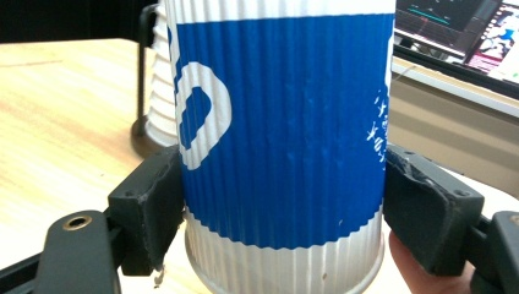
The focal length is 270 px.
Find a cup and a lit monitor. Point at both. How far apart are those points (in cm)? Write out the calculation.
Cup: at (282, 141), depth ≈ 5.9 cm
Lit monitor: at (465, 31), depth ≈ 147.1 cm
Difference across the image ≈ 131.6 cm
Depth difference = 147.1 - 5.9 = 141.2 cm
Distance = √(difference across the image² + depth difference²) = √(131.6² + 141.2²) = 193.0 cm
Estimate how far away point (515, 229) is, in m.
0.058
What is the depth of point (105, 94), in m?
0.337
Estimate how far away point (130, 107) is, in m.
0.329
